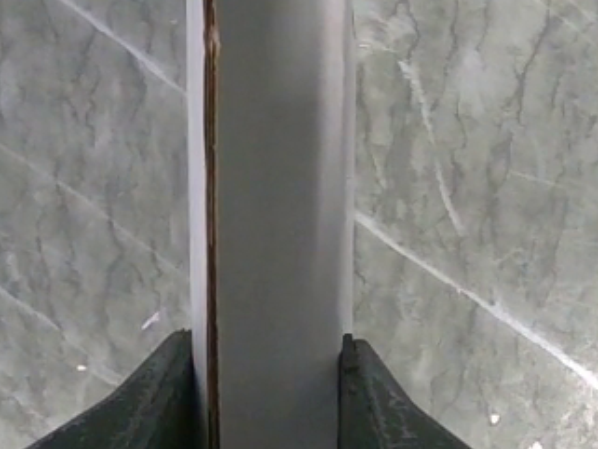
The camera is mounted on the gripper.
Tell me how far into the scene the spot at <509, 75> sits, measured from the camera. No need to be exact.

205 mm

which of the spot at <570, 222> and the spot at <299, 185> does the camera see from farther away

the spot at <570, 222>

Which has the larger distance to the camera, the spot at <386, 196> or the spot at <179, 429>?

the spot at <386, 196>

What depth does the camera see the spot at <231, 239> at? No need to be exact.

125 mm

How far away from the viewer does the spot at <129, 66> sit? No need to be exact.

215 mm

